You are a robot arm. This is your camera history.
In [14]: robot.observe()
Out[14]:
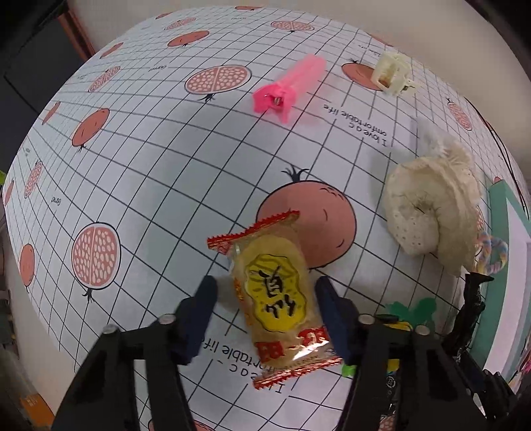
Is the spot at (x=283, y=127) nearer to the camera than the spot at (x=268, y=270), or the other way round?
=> The spot at (x=268, y=270), it seems.
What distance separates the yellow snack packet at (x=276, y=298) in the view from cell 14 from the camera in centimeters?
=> The camera is 9.9 centimeters from the yellow snack packet at (x=276, y=298) in the view from cell 14.
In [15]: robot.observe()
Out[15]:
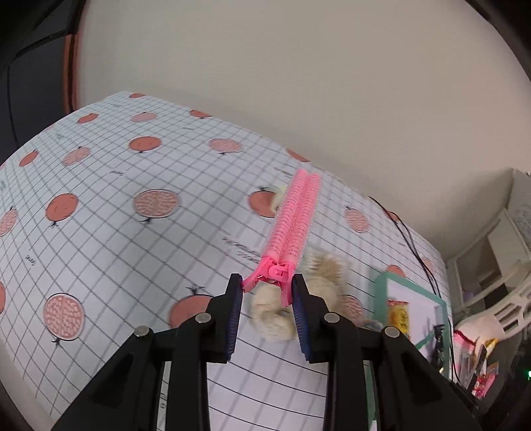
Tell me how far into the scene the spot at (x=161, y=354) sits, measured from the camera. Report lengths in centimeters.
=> It's 6.4 centimeters away.
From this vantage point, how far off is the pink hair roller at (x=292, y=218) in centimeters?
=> The camera is 13.9 centimeters from the pink hair roller at (x=292, y=218).
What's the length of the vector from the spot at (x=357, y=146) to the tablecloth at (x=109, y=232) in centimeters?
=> Close to 55.0 centimeters.
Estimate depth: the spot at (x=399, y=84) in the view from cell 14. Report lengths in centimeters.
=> Maybe 14.2 centimeters.
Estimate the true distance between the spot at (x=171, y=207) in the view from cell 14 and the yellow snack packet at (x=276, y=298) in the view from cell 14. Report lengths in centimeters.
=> Straight line: 9.9 centimeters.
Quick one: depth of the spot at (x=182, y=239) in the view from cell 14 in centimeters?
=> The depth is 13.4 centimeters.
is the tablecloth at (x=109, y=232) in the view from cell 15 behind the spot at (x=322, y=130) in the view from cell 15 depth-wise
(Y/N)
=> N
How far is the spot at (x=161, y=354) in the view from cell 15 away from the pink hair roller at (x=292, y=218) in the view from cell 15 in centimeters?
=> Approximately 11.3 centimeters.
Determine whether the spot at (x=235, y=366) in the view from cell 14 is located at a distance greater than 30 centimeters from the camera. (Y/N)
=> N
